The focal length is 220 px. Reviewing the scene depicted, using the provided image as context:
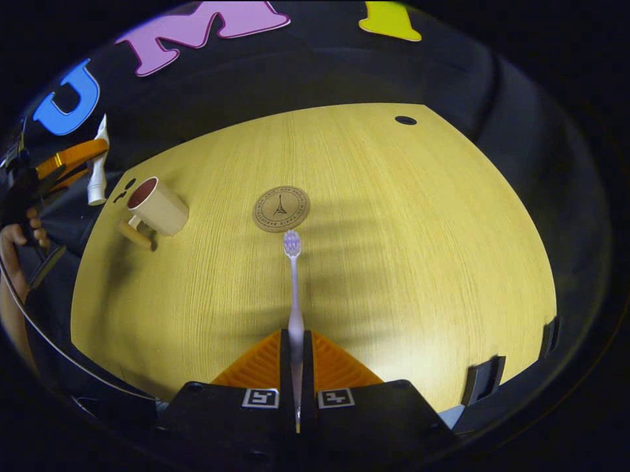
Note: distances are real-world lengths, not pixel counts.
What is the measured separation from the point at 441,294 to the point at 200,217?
0.395m

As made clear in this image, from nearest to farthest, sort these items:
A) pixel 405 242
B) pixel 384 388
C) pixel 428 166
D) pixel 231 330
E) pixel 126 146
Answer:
pixel 384 388
pixel 231 330
pixel 405 242
pixel 428 166
pixel 126 146

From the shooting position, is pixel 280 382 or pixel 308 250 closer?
pixel 280 382

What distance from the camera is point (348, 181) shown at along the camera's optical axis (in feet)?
1.064

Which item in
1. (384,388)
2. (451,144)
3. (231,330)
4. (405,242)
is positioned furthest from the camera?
(451,144)

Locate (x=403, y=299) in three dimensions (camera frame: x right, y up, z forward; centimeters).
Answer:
(10.6, -8.1, 22.1)

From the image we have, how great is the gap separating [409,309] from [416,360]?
7.1 cm

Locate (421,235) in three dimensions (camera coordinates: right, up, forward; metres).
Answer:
(0.145, 0.002, 0.260)

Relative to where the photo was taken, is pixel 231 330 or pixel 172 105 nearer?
pixel 231 330

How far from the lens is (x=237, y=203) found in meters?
0.335

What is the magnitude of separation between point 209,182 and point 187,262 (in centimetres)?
19.8

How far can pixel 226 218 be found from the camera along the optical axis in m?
0.321

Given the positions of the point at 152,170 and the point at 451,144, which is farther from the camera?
the point at 152,170

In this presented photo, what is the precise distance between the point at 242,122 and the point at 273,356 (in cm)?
63.0

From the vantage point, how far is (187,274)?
10.84 inches

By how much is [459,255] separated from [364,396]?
253mm

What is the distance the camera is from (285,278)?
0.836 ft

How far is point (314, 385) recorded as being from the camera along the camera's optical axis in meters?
0.072

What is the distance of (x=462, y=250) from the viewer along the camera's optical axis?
23.9cm

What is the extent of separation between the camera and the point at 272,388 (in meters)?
0.069

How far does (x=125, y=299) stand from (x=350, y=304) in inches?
15.99

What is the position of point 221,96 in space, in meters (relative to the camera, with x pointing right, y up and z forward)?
(-0.217, 0.406, 0.378)

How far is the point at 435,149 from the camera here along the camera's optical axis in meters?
0.349
